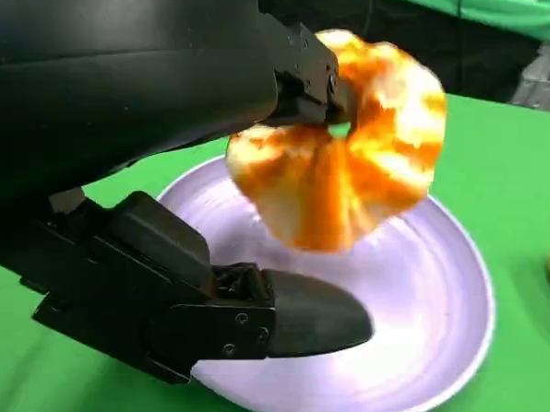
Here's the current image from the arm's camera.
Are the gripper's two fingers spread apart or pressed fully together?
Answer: They are spread apart.
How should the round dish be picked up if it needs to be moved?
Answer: Grip it by the rim and keep it level.
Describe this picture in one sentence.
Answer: A black robot gripper is by a shiny orange-and-white ring-shaped item above a pale purple plate on a bright green surface.
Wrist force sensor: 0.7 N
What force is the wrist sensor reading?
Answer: The wrist sensor reads 0.7 N.
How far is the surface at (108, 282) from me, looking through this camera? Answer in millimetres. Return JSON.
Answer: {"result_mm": 82}
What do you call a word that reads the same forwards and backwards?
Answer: It is called a palindrome.
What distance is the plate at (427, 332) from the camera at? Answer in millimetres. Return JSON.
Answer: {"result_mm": 190}
